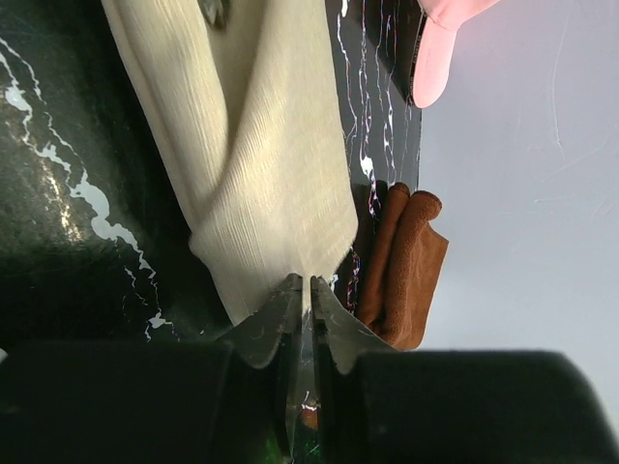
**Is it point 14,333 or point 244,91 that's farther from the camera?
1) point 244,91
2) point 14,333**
1

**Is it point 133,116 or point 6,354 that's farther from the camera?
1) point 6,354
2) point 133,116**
2

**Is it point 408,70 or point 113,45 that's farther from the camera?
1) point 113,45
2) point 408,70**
2

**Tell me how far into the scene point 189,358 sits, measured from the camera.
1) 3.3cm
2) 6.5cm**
1

